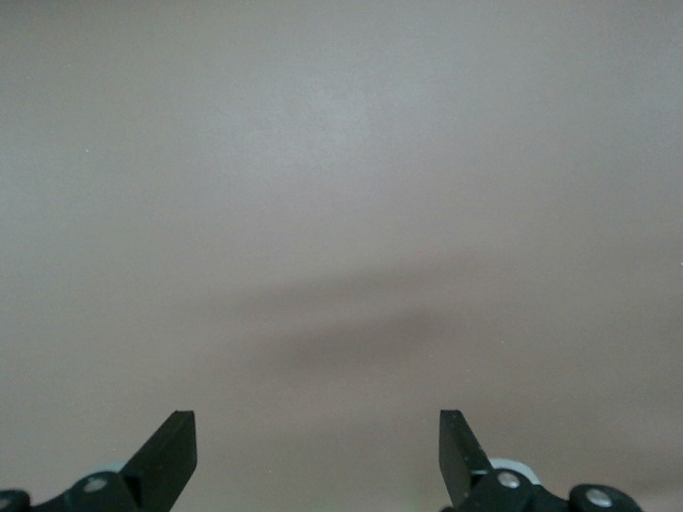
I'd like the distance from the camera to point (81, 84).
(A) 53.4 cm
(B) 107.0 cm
(A)
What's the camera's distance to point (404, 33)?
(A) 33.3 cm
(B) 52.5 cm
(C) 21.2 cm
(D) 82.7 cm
(B)
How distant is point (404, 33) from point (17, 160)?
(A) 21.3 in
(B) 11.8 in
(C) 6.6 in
(A)
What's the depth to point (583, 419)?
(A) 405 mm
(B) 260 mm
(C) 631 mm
(C)
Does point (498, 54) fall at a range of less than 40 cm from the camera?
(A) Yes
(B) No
(B)
